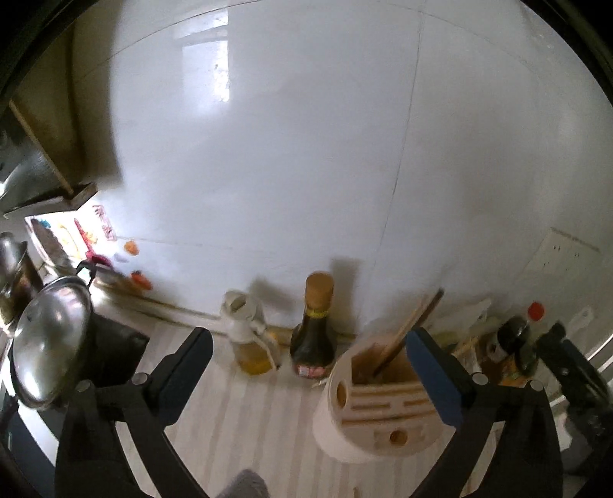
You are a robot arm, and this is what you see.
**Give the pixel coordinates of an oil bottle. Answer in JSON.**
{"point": [251, 337]}

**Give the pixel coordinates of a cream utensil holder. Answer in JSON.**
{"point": [377, 406]}

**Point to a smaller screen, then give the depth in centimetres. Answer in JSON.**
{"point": null, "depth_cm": null}

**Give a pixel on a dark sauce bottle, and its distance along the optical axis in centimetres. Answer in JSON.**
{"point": [314, 330], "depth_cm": 29.2}

